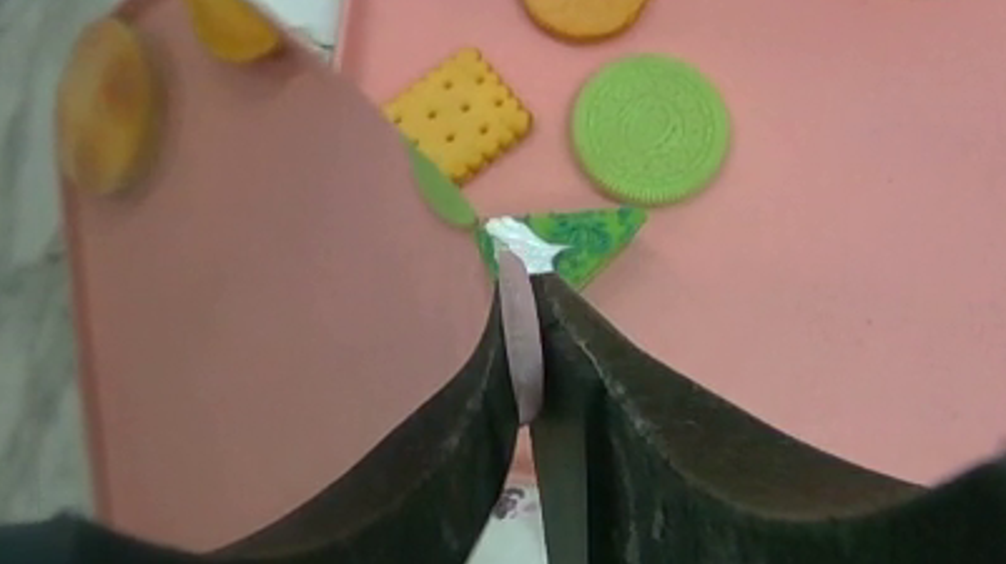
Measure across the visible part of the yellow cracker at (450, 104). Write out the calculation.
Real size ≈ 3.1 cm
Edges: (427, 76), (495, 157)
Size in the image = sqrt((495 - 427)^2 + (157 - 76)^2) = 106 px
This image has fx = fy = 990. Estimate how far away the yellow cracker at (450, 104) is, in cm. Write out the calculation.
Distance = focal length * real size / size in the image = 990 * 3.1 / 106 = 29.0 cm
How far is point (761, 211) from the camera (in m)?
0.277
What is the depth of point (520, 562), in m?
0.260
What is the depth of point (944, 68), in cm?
28.3
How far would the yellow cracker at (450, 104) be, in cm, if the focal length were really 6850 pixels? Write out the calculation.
Distance = focal length * real size / size in the image = 6850 * 3.1 / 106 = 200.3 cm
